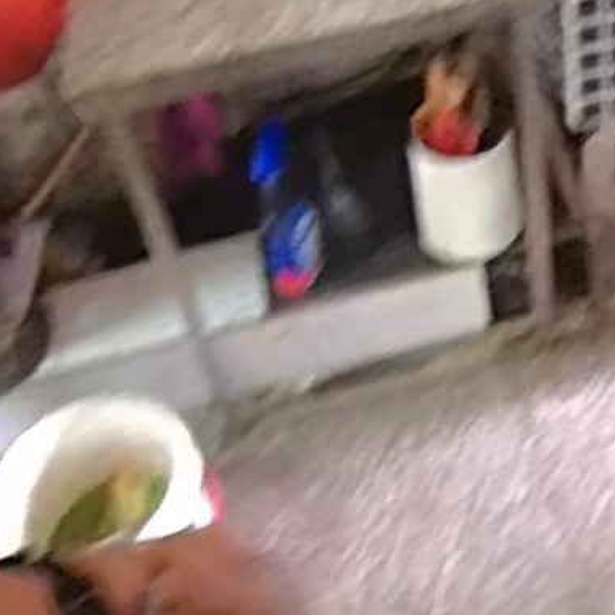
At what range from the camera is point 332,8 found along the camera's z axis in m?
1.31

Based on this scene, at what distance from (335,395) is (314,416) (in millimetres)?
50

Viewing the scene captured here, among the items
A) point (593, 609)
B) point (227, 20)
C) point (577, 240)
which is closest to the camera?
point (227, 20)

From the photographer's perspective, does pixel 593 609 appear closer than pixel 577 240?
Yes

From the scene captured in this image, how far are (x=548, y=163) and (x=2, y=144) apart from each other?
1019 mm

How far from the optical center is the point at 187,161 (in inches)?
76.05

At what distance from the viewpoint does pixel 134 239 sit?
1.98 metres

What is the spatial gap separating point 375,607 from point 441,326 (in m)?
0.47

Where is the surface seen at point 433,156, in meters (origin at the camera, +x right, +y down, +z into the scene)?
(0.184, -0.220, 1.588)

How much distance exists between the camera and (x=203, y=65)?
1288 millimetres

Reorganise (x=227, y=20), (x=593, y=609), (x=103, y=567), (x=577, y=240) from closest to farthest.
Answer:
(x=103, y=567), (x=227, y=20), (x=593, y=609), (x=577, y=240)

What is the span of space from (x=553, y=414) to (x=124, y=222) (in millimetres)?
814

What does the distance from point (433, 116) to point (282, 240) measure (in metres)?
0.29

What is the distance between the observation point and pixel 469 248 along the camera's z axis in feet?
5.61

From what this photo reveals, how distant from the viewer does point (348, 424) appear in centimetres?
178.7

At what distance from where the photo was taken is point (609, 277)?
6.016 ft

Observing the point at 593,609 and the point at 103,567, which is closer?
the point at 103,567

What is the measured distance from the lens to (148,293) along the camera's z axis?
5.960ft

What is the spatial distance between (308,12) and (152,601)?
34.08 inches

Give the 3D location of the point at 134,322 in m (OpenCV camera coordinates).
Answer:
(-0.266, 0.021, 1.784)

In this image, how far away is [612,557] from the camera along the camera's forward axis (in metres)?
1.55

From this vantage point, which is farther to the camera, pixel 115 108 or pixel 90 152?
pixel 90 152

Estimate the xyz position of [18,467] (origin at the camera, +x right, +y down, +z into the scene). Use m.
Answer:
(-0.384, 0.212, 1.577)
